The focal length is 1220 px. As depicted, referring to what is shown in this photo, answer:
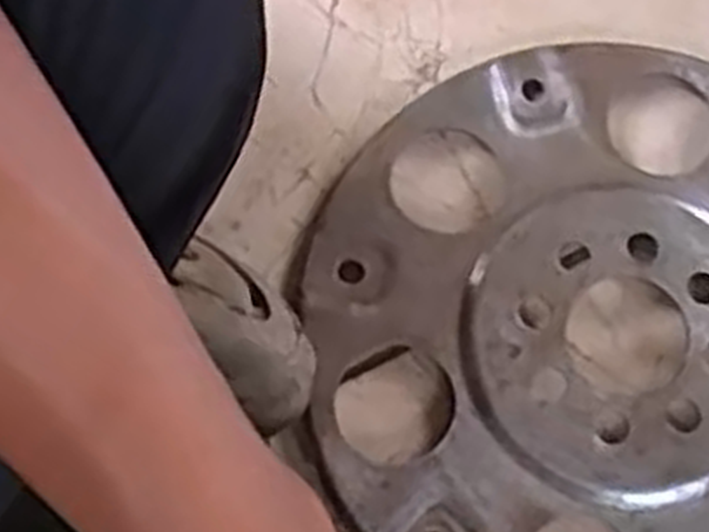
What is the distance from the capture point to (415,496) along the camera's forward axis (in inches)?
18.87

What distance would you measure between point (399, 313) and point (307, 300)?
3.9 cm

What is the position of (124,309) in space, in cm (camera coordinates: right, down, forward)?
(-5.6, 1.1, 29.7)

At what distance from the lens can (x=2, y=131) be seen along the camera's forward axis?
0.288 m

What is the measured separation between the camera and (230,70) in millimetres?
362

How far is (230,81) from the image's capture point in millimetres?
363

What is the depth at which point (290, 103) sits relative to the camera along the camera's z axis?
1.774 feet

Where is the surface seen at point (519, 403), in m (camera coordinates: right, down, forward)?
(0.067, 0.055, 0.490)

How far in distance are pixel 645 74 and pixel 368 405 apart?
0.639 ft

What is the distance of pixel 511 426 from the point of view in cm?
48.8

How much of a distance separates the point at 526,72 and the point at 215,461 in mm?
293

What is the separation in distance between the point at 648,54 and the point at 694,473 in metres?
0.187

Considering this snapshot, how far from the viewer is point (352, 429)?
0.495 metres

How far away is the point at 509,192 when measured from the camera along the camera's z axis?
20.55 inches

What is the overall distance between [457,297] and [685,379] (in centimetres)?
9.8

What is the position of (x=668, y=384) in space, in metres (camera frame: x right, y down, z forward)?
(0.128, 0.048, 0.498)

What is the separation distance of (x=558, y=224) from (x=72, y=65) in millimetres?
247

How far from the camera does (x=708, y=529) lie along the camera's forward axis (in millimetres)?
482
